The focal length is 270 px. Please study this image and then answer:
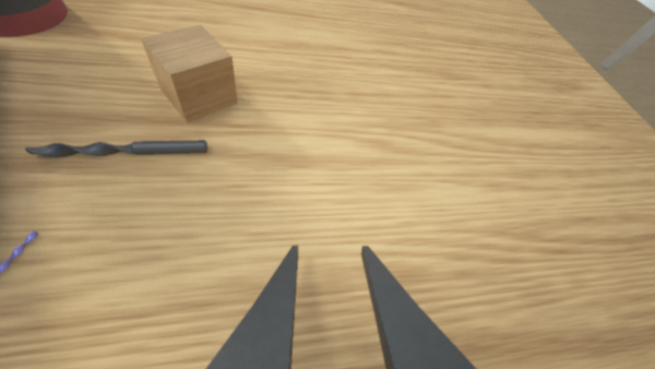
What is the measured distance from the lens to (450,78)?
0.278 m

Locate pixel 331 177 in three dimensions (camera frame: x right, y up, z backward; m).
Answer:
(0.002, 0.005, -0.185)

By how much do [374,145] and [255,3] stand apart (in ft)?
0.686

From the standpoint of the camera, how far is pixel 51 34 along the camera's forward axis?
0.209 meters

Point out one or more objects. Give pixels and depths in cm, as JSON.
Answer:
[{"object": "cube", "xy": [192, 71], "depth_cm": 16.3}]

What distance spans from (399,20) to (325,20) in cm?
9.2

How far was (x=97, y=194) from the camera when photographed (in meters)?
0.150

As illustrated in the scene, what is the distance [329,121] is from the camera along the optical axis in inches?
8.40

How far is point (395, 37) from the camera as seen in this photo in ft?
0.988

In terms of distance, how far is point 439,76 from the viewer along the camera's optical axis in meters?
0.275

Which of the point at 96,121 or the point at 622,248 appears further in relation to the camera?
the point at 622,248

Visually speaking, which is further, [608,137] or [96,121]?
[608,137]

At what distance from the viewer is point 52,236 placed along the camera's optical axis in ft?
0.441

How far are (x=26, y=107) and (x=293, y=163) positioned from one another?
171 mm

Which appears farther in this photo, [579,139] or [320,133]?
[579,139]

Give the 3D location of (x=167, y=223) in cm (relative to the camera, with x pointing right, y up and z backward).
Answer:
(-8.8, -2.1, -14.8)

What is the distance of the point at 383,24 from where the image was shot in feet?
1.024

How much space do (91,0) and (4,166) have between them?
0.180 meters
